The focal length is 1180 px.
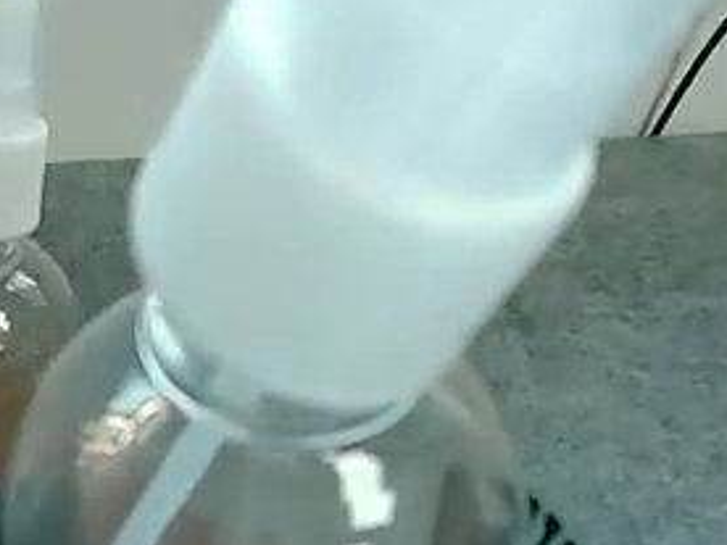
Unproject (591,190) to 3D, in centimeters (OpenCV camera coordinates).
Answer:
(8.2, -3.0, 44.2)

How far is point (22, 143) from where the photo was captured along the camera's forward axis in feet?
0.575

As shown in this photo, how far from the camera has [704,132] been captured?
0.498m

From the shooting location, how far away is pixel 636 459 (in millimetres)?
332

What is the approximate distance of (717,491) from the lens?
329mm

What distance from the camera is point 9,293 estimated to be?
7.47 inches

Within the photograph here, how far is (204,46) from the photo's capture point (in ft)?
1.255

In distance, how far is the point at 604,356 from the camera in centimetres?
36.6

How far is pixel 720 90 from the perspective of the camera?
1.600 feet

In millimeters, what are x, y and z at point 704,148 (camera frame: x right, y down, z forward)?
(134, -49, 486)

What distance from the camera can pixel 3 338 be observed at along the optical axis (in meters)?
0.193

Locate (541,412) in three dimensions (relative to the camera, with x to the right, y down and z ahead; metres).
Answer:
(0.049, 0.039, 0.339)
